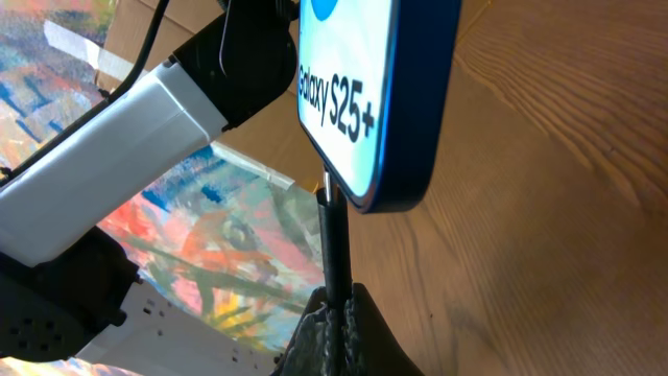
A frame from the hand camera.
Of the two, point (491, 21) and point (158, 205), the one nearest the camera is point (491, 21).
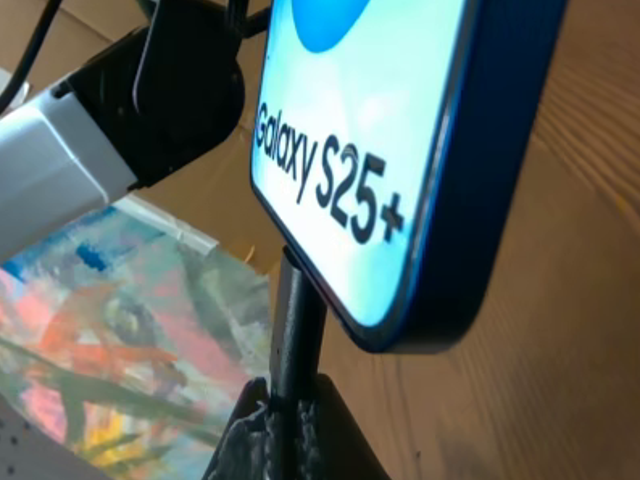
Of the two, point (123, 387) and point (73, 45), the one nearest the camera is point (73, 45).
